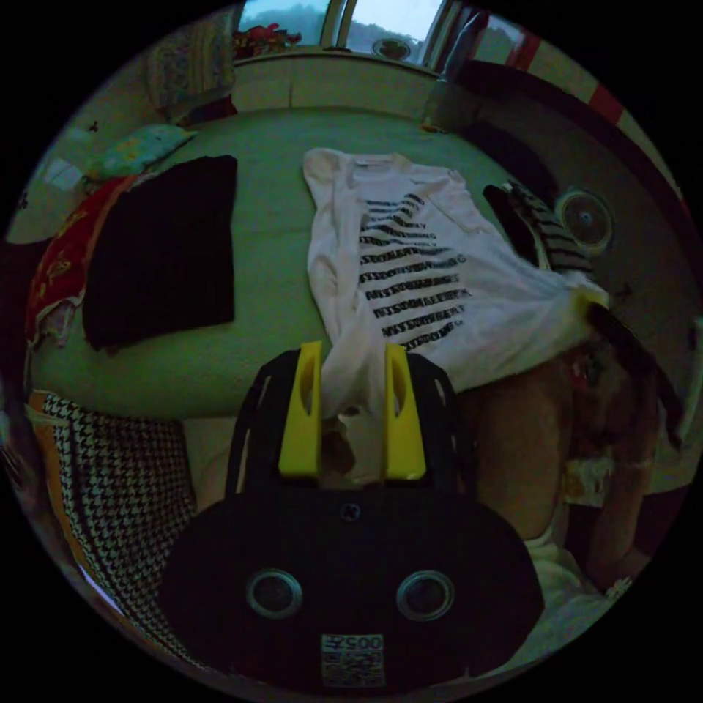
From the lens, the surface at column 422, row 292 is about 41.3 cm away.
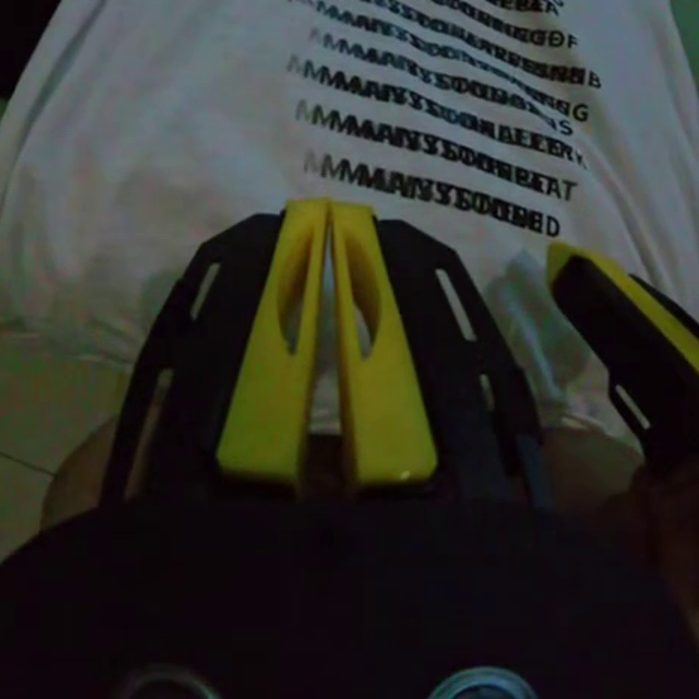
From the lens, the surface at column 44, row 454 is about 73.3 cm away.
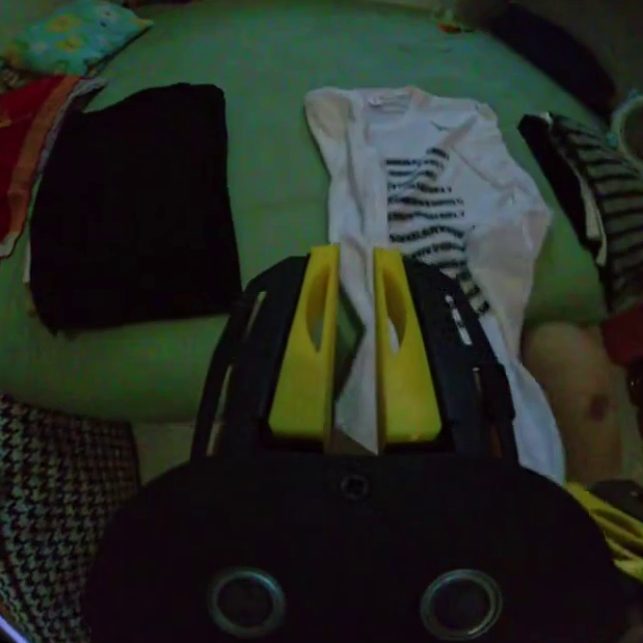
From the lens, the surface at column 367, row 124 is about 59.1 cm away.
